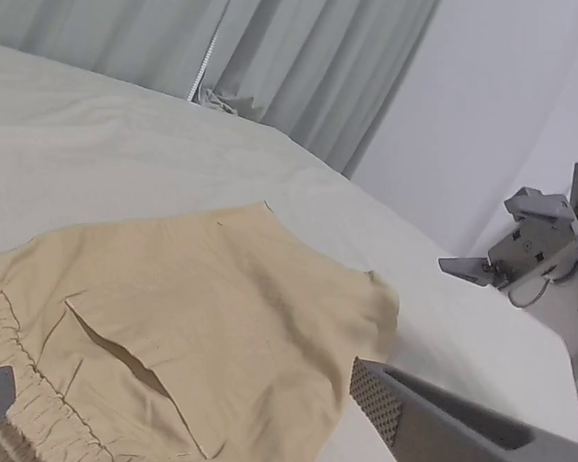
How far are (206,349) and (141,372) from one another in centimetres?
6.4

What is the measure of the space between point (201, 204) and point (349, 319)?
252 millimetres

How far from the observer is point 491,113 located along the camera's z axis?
6.912 feet

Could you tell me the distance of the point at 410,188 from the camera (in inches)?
91.21

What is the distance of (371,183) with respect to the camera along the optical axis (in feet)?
7.763

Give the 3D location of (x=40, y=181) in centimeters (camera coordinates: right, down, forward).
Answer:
(-25.2, -4.7, 30.9)

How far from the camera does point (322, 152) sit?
204.9 cm

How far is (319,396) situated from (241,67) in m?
1.369

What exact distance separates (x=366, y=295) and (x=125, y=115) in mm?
585

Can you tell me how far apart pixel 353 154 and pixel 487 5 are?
127.7 cm

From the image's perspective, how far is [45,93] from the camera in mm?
536

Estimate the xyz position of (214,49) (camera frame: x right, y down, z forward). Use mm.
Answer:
(-256, -685, 1246)

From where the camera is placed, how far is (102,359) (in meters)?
0.160

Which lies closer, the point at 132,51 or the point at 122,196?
the point at 122,196

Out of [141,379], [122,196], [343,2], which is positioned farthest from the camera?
[343,2]

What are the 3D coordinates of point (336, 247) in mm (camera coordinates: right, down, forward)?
(81, 28, 642)

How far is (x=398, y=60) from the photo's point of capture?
6.727 feet

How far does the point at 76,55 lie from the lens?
0.901 metres

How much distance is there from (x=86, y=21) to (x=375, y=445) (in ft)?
3.892

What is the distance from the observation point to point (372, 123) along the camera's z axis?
228.6cm

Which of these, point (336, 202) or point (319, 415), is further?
point (336, 202)

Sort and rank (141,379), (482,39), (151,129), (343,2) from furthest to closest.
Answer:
(482,39) → (343,2) → (151,129) → (141,379)
